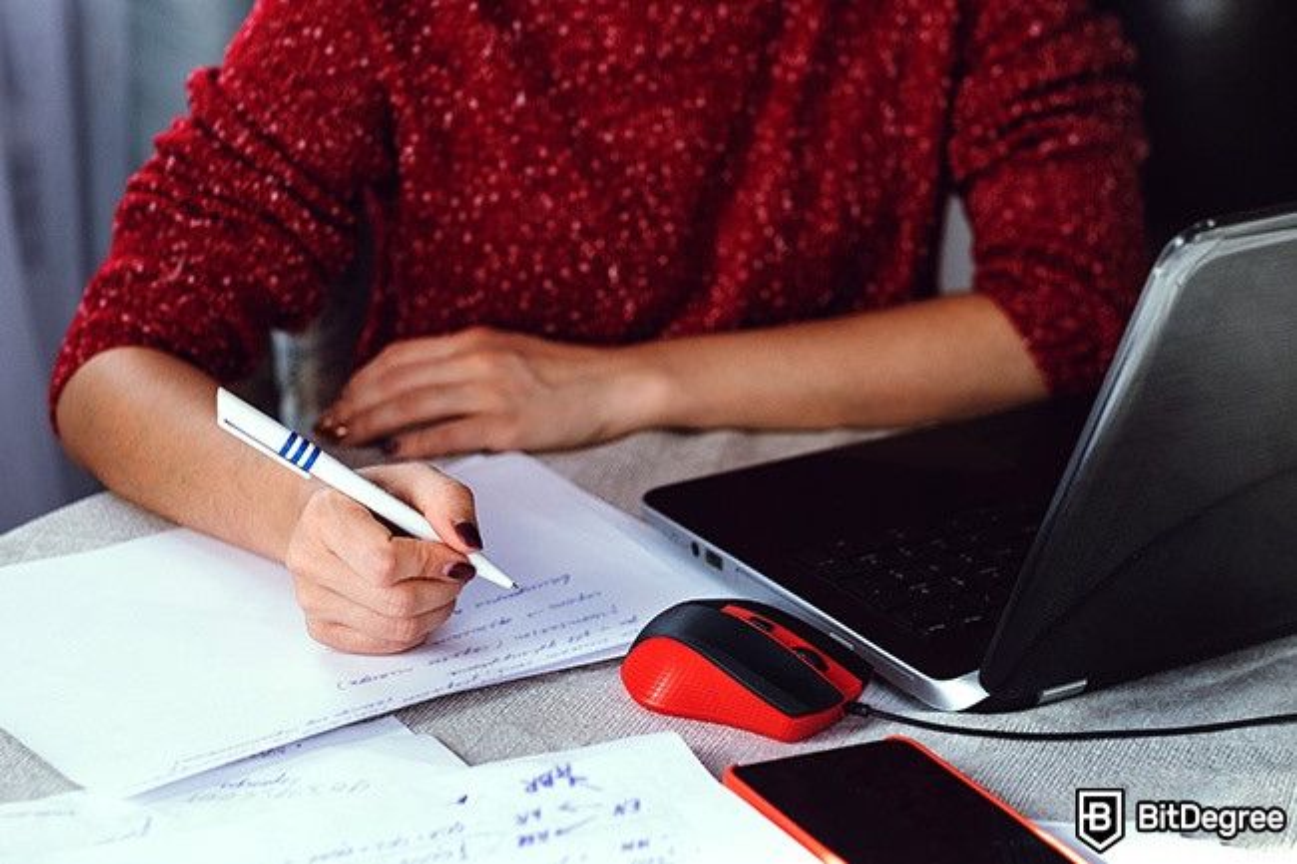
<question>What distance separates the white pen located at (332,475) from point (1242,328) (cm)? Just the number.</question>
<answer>36.0</answer>
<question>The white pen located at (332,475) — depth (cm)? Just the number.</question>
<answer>107.3</answer>
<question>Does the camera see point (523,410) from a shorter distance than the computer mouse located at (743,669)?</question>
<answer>no</answer>
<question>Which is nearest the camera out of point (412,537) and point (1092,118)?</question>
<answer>point (412,537)</answer>
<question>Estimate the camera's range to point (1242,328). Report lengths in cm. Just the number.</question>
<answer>94.9</answer>
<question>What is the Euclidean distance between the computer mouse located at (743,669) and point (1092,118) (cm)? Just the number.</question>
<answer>55.4</answer>
